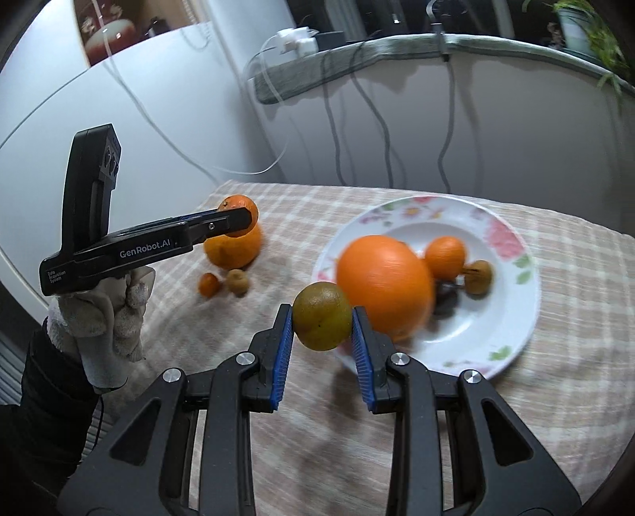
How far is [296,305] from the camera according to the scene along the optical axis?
114mm

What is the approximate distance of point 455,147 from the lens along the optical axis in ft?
1.202

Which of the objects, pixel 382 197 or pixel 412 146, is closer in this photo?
pixel 382 197

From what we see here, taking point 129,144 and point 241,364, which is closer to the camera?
point 241,364

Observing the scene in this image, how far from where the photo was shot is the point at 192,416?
61 mm

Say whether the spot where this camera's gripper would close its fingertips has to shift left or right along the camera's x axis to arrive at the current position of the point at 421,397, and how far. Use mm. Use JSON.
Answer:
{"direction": "right", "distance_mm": 28}

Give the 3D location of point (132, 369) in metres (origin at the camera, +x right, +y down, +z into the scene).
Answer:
(-0.233, 0.148, 0.210)

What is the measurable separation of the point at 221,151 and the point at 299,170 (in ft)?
0.695

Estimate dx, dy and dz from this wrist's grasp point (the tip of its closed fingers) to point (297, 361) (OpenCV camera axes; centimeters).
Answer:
(-1.9, 5.2, 5.2)

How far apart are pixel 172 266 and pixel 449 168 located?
52.2 cm

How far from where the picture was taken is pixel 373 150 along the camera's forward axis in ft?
1.530

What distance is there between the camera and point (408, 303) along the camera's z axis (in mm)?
128

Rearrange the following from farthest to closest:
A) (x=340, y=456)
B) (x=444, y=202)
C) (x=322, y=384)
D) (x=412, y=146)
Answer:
(x=412, y=146), (x=444, y=202), (x=322, y=384), (x=340, y=456)

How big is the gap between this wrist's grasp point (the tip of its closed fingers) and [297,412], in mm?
85

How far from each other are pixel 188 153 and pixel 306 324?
18.71 inches

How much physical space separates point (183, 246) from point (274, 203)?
0.244 metres

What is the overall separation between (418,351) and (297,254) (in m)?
0.167

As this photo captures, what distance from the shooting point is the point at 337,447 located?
12.2 cm

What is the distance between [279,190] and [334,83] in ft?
0.788

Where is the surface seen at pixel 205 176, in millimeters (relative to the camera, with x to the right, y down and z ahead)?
(-247, -162, 472)

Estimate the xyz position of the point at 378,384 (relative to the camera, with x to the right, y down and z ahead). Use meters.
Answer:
(0.019, 0.044, 0.070)

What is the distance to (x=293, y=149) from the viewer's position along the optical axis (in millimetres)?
570

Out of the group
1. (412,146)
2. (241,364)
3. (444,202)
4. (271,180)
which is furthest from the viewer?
(271,180)

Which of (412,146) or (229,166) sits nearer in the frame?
(412,146)

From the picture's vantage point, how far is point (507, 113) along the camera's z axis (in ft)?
0.850

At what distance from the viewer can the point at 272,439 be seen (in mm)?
137

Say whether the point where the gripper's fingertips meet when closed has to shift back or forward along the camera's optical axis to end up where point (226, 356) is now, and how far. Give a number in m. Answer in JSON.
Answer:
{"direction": "forward", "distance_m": 0.071}
